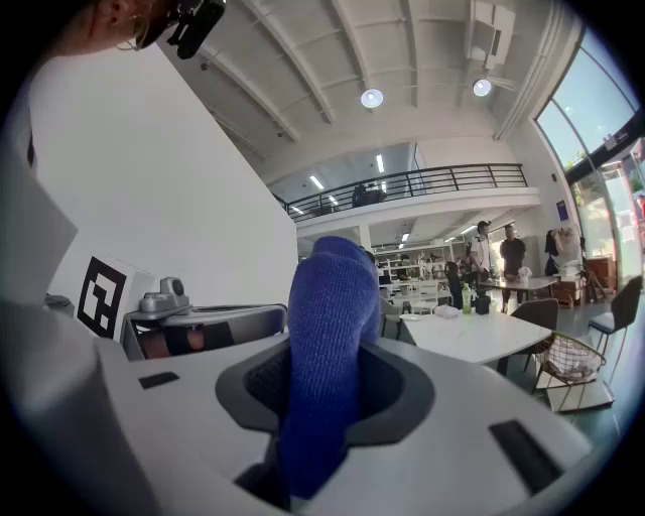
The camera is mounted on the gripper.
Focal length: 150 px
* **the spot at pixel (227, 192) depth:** 1.37 m
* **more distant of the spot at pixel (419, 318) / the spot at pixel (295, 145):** the spot at pixel (295, 145)
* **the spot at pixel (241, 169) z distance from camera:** 1.55 m
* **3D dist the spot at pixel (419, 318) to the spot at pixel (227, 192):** 2.10 m
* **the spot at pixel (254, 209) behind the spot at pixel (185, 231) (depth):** 0.76 m
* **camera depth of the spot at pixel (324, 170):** 6.26 m
